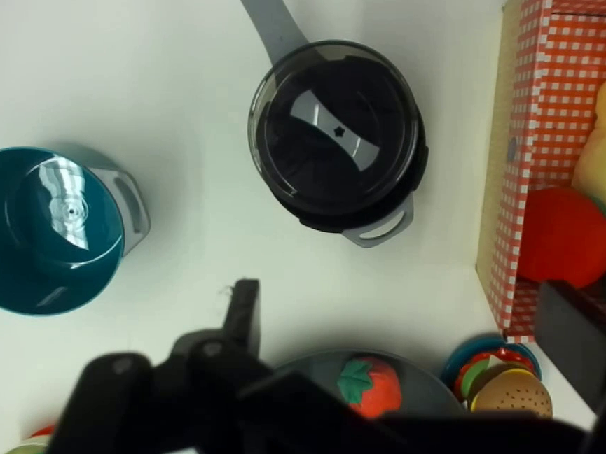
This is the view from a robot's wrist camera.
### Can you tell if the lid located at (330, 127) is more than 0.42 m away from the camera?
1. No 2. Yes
1.

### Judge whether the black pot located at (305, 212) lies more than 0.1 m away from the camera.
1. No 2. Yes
2.

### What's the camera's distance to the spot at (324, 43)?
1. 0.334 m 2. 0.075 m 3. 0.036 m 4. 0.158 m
1.

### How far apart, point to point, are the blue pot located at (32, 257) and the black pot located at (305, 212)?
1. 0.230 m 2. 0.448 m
1.

